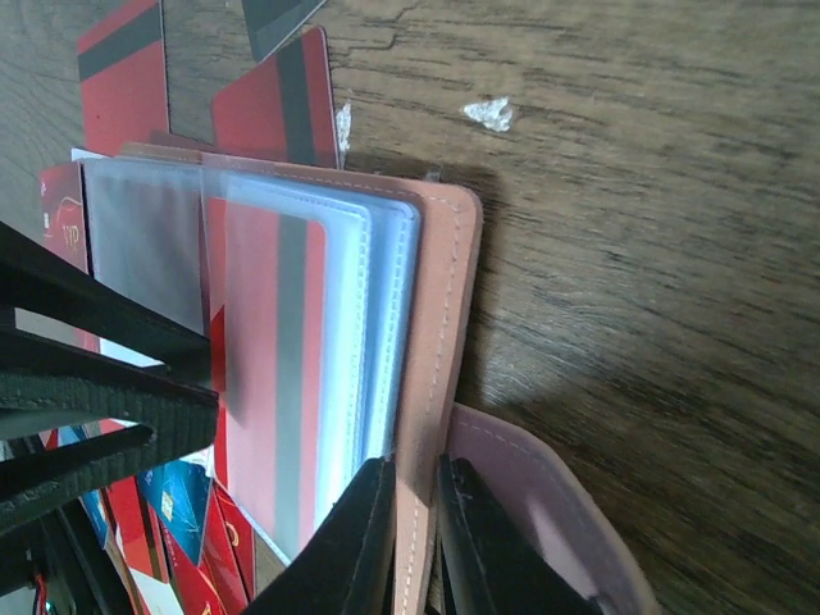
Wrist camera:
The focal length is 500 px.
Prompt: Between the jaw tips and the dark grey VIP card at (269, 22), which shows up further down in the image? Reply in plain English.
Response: The jaw tips are further down in the image.

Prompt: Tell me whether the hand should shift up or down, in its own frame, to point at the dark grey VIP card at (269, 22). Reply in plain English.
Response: In the gripper frame, the vertical direction toward the dark grey VIP card at (269, 22) is up.

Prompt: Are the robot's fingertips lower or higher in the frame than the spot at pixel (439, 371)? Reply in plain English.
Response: In the frame, the robot's fingertips appear lower than the spot at pixel (439, 371).

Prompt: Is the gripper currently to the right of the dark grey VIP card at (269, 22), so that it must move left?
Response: Yes.

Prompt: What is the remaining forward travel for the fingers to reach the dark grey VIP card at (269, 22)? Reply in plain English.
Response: The along-axis distance from the fingertips to the dark grey VIP card at (269, 22) works out to 0.070 meters.

